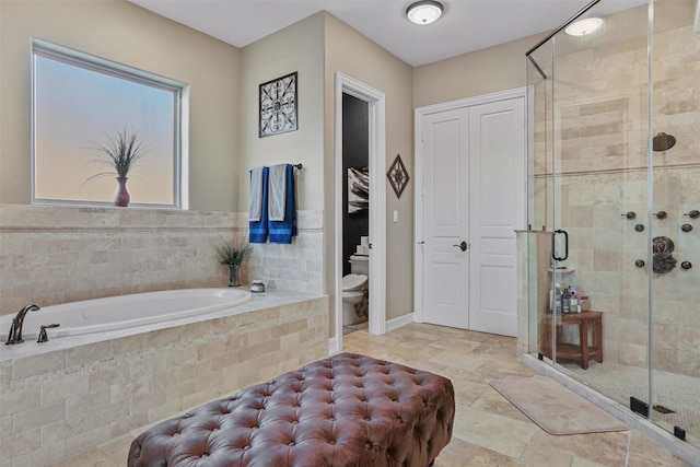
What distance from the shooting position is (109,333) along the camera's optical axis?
6.86 ft

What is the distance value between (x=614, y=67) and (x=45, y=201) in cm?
425

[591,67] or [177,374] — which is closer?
[177,374]

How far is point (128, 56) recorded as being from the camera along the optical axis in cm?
316

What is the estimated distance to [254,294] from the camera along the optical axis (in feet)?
10.9

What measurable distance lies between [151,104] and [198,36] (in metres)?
0.78

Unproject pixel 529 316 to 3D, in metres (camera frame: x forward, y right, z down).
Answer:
(3.18, 1.45, 0.67)

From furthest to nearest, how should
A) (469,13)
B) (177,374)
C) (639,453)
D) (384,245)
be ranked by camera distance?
(384,245)
(469,13)
(177,374)
(639,453)

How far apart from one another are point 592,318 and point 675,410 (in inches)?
35.4

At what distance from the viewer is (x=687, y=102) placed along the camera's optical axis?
2.53m

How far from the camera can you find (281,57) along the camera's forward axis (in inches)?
142

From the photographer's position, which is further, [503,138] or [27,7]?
[503,138]

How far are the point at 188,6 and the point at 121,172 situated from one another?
1446mm

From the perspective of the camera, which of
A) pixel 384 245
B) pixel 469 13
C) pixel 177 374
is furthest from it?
pixel 384 245

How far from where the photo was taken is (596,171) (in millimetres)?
3014

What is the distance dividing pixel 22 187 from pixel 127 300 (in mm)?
1007

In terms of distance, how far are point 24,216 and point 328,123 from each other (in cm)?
224

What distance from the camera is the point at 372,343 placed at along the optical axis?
362 centimetres

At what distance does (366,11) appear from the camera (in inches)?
129

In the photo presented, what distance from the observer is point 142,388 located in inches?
83.0

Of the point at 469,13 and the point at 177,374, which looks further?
the point at 469,13

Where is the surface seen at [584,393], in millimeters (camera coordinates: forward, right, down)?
(2471, 1465, 997)

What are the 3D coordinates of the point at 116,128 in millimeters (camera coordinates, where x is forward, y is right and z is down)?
(3217, -1899, -854)
